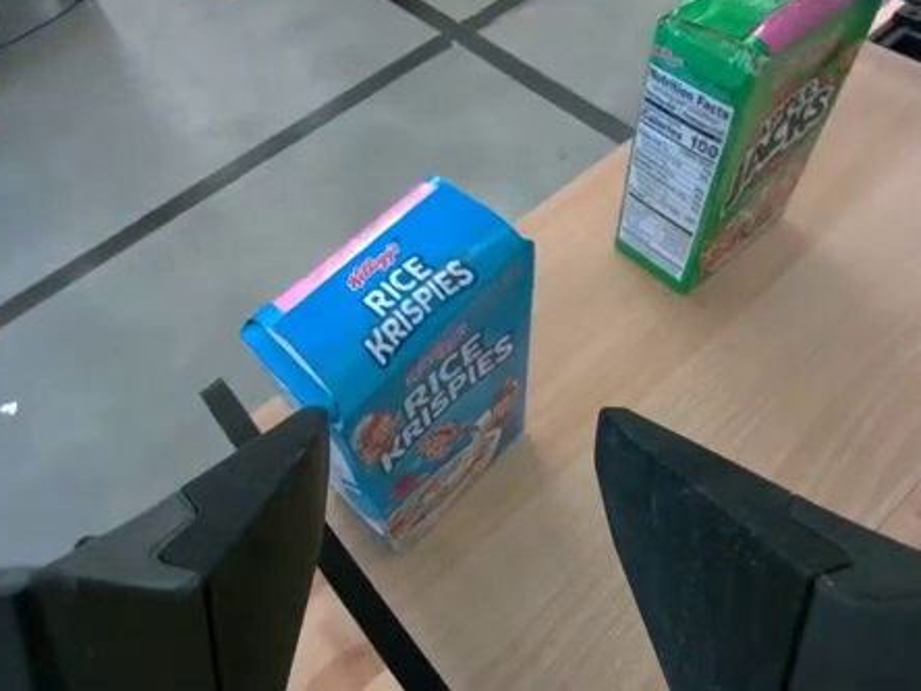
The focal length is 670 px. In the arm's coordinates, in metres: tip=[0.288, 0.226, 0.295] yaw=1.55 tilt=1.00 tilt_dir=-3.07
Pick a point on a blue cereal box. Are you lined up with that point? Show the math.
Blue cereal box: at (391, 339)
Going straight down, the gripper lands at: (506, 645)
Error right in the image ≈ -0.019 m
Error up in the image ≈ 0.045 m
Image right, in the arm's axes = (cos(yaw), sin(yaw)) = (cos(1.55), sin(1.55)) = (0.021, 1.000)
Image up, in the arm's axes = (-sin(yaw), cos(yaw)) = (-1.000, 0.021)
Move = error right · image right + error up · image up = -0.019 · (0.021, 1.000) + 0.045 · (-1.000, 0.021) = (-0.045, -0.018) m
New position = tip + move = (0.288, 0.226) + (-0.045, -0.018) = (0.243, 0.208) m
Length of the move = √((-0.045)² + (-0.018)²) = 0.048 m
Lined up (within 0.02 m)? 0.048 ≥ 0.02, so no
